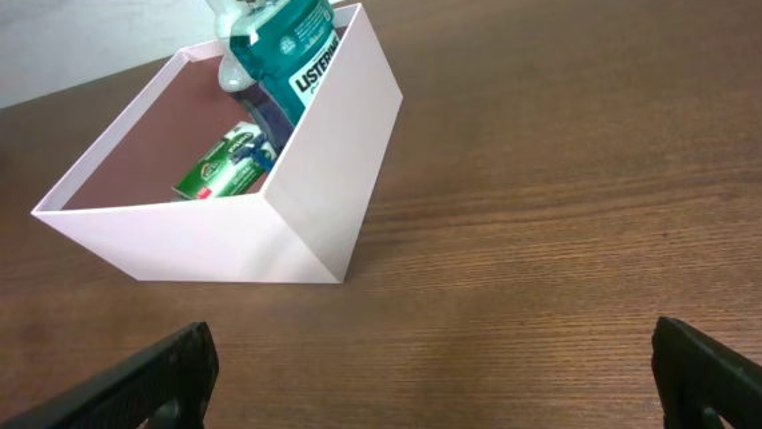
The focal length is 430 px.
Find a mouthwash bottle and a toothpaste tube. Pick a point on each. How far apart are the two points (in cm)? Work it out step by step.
Mouthwash bottle: pixel (283, 42), depth ≈ 26.6 cm
Toothpaste tube: pixel (227, 170), depth ≈ 36.5 cm
Offset in the image plane ≈ 10.9 cm
Depth offset = 36.5 - 26.6 = 9.9 cm
Distance = √(offset in the image plane² + depth offset²) = √(10.9² + 9.9²) = 14.7 cm
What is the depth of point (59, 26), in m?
0.673
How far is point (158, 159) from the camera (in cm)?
36.8
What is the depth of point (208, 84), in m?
0.408
